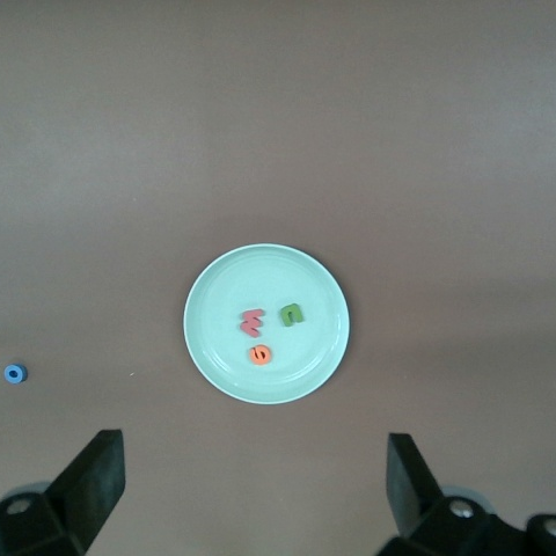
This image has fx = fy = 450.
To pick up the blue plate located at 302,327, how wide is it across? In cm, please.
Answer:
19.8
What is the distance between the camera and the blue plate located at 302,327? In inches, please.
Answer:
21.8
